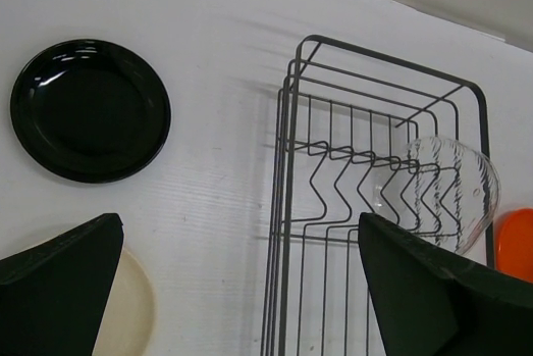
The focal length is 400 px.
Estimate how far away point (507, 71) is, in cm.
66.7
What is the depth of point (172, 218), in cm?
42.4
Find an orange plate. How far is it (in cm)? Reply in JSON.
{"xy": [531, 251], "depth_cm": 60.4}
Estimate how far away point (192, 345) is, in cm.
40.9
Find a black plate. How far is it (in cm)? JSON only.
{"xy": [90, 106], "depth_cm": 40.8}
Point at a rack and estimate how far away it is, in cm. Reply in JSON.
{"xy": [355, 103], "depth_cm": 53.8}
